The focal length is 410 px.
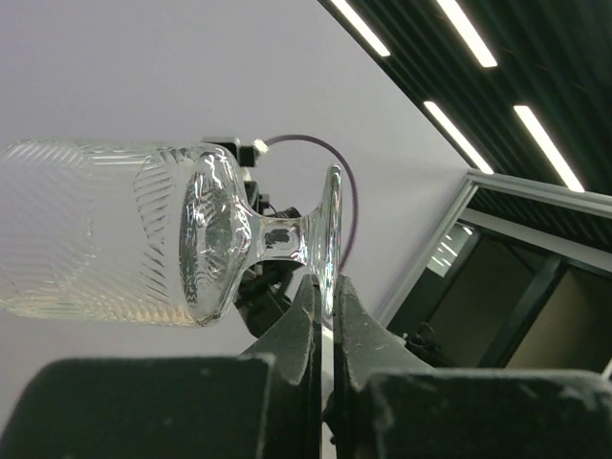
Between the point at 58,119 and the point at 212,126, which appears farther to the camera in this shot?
the point at 212,126

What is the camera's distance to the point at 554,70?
2.094m

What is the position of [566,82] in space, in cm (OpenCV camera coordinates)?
(139.6, -78.7, 211.6)

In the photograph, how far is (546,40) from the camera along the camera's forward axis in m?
1.958

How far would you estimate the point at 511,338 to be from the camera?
392.5cm

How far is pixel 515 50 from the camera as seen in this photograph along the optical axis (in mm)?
2145

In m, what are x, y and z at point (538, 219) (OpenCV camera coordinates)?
(2.313, -0.100, 3.956)

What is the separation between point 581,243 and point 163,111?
4.236 m

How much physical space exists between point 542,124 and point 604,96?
1.794 ft

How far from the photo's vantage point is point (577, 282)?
3868 millimetres

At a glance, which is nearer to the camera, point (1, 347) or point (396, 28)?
point (1, 347)

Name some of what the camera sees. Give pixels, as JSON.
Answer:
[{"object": "wine glass", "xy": [99, 234]}]

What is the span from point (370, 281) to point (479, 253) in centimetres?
417.4

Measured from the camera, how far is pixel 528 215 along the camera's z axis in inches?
158.17

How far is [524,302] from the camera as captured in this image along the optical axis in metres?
4.050

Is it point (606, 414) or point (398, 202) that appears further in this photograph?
point (398, 202)

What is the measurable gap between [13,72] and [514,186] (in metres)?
0.920

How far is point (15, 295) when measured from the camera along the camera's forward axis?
129 millimetres
